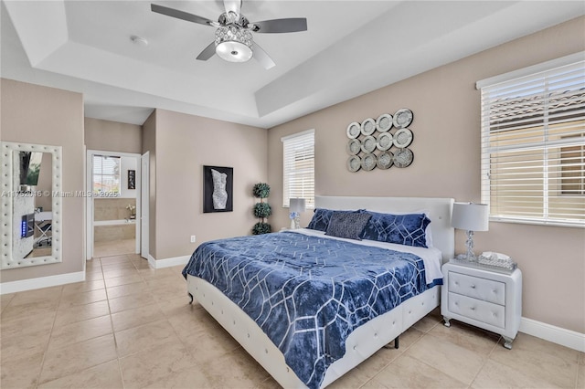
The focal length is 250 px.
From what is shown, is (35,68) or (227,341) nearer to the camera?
(227,341)

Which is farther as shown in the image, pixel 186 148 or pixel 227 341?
pixel 186 148

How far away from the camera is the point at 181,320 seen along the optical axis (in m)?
2.69

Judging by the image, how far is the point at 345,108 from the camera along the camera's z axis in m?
4.21

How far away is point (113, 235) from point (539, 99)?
910 centimetres

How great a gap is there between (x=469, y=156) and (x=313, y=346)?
2679 mm

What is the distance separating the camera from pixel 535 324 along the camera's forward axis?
240 cm

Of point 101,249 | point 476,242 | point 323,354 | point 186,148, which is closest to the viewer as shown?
point 323,354

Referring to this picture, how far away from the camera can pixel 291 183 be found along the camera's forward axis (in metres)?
5.45

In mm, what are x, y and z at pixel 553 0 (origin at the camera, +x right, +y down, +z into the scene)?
(2069, -1540, 2020)

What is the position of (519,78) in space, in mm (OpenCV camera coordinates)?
(2243, -1142, 2516)

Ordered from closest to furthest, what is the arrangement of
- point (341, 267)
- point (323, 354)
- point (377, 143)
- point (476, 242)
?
point (323, 354) < point (341, 267) < point (476, 242) < point (377, 143)

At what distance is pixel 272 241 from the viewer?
10.2 feet

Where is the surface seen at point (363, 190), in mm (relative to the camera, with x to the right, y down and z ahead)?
(1108, -64, 3984)

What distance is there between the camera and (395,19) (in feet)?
8.93

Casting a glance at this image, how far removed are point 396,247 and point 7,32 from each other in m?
4.46

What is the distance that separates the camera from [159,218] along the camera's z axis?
14.8 feet

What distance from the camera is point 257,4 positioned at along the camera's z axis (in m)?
2.62

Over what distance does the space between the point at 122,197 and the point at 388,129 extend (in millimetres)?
8069

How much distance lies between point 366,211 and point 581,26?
2.60 meters

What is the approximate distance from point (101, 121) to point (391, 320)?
5968 mm

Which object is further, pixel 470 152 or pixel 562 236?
pixel 470 152

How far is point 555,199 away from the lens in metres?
2.37
